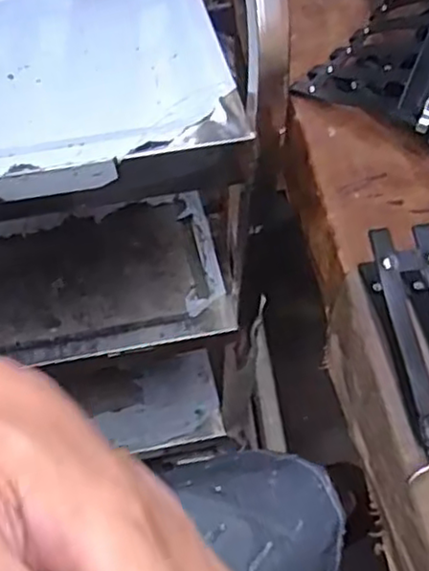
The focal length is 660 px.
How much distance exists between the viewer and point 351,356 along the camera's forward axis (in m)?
0.465

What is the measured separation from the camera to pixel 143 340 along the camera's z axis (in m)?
0.710

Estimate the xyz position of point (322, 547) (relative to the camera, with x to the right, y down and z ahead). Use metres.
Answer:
(0.079, 0.192, 0.523)

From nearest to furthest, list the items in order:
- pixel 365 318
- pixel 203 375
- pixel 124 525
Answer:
pixel 124 525, pixel 365 318, pixel 203 375

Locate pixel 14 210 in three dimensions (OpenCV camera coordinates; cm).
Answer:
(-15.4, -5.8, 50.4)

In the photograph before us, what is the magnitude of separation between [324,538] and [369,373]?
154mm

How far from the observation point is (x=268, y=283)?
135.0 cm

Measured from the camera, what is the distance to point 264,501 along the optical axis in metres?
0.505

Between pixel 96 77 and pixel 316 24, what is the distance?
0.233m

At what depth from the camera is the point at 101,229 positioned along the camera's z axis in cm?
80.2

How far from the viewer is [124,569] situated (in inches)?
6.52

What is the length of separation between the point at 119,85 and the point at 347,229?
0.726 feet

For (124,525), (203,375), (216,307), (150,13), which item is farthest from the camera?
(203,375)

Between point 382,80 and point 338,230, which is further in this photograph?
point 382,80

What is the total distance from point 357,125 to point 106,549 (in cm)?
45.3

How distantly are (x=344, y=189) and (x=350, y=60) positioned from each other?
0.456ft

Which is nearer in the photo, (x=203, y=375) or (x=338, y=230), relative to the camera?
(x=338, y=230)

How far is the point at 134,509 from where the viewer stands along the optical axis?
0.582 ft

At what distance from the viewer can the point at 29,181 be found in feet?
1.584

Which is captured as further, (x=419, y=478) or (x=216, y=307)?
(x=216, y=307)

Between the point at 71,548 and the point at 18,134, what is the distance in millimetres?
401

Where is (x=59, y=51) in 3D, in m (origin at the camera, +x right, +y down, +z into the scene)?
(-0.139, -0.210, 0.572)

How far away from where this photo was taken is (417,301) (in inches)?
17.49
